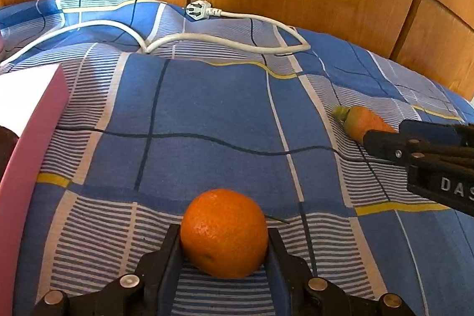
Moving at the same steady speed straight from the camera, which could the gripper reach last, the carrot or the orange located at 224,233?
Answer: the carrot
Cropping slivers off the image's upper edge, which object is lost sooner, the carrot or the orange located at 224,233?
Answer: the carrot
To tow the carrot closer to the centre of the photo, which side of it should the rope be tied to, left or right?
Answer: left
Panning a tight window horizontally from the orange located at 224,233 toward the carrot: is that a pan to the right or left?
Answer: right
If the robot shifts sideways to the camera's right, does it go toward or away from the pink-walled box located at 14,184?
Answer: away from
Picture a shutter sliding up over the image from the bottom. Which gets covered first: the carrot or the orange located at 224,233?
Answer: the orange
